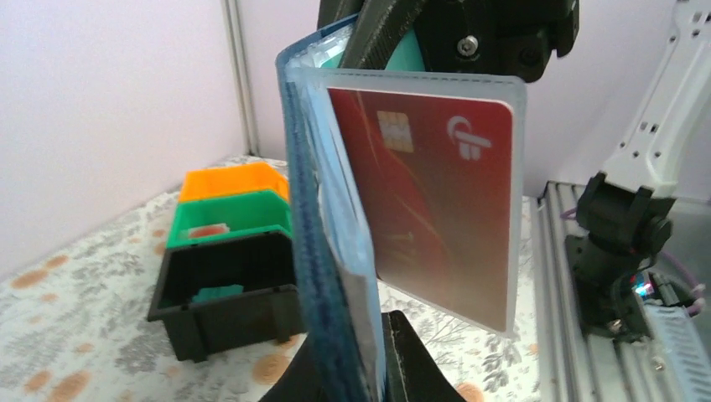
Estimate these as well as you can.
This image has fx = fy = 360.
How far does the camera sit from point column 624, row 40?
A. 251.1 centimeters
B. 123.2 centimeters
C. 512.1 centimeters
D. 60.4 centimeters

D

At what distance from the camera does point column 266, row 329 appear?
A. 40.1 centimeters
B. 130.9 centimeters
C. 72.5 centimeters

A

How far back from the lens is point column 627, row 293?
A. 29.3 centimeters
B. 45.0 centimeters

B

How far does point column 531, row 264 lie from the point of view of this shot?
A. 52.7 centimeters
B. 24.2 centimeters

A

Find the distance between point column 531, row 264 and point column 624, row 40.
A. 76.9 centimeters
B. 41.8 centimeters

B

